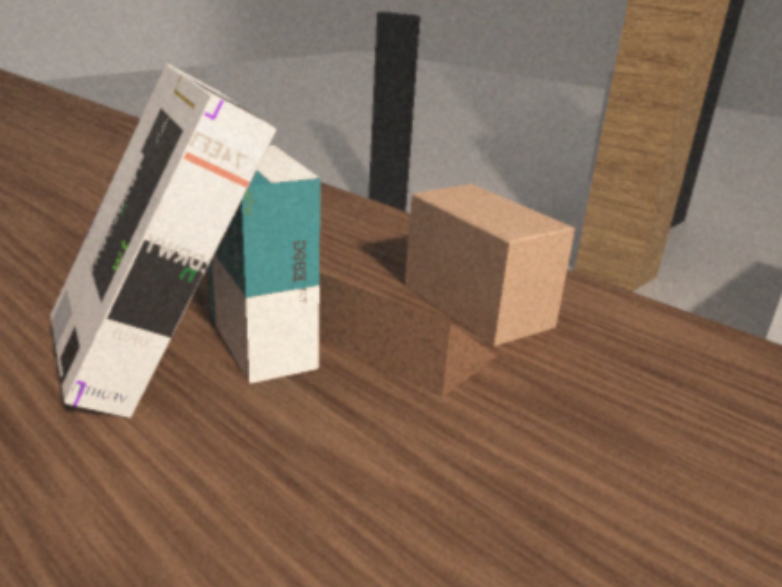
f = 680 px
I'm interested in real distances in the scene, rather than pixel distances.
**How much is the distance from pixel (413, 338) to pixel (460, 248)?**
about 3 inches

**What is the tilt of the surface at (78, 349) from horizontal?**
about 60°

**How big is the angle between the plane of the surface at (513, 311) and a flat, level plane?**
about 90°

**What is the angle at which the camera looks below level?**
about 26°

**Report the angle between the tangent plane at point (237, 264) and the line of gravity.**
about 0°

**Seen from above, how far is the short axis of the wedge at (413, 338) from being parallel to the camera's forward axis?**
about 37°

